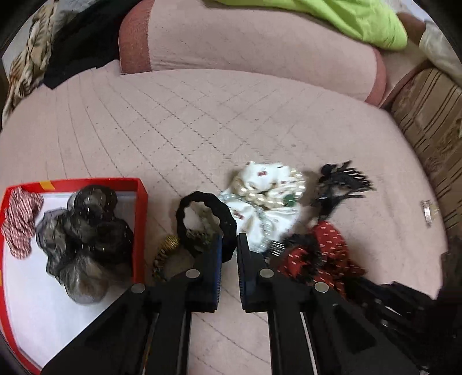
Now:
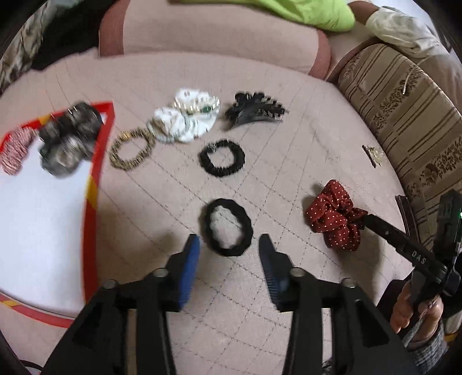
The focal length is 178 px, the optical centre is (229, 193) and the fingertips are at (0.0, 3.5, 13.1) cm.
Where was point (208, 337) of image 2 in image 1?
out of view
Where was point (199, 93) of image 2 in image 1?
[278, 169]
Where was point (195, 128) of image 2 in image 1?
[274, 231]
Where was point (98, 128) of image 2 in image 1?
[127, 242]
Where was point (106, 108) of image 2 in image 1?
[135, 186]
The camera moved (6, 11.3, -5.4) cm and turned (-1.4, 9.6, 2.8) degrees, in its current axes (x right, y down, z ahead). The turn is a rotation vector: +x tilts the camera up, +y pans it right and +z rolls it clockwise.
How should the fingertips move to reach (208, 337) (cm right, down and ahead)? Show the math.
Match in image 1: out of view, so can't triangulate
Depth by eye ≈ 12.0 cm
Right of the camera ≈ -2.0 cm
Down from the camera ≈ 13.1 cm
From the fingertips = (right, down, depth) - fingertips = (-2.0, 13.1, 12.0) - (0.0, 3.5, 13.1) = (-2.0, 9.6, -1.1) cm
Would the fingertips close on that exact spot? no
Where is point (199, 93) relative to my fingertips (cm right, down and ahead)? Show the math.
Match in image 1: (278, 169)
Lens distortion: too large to triangulate
Depth by eye ≈ 22.2 cm
Right of the camera ≈ -4.3 cm
Down from the camera ≈ -14.2 cm
From the fingertips = (right, down, depth) - fingertips = (-4.3, -14.2, 22.2) - (0.0, 3.5, 13.1) = (-4.3, -17.7, 9.1) cm
Would the fingertips close on that exact spot? no
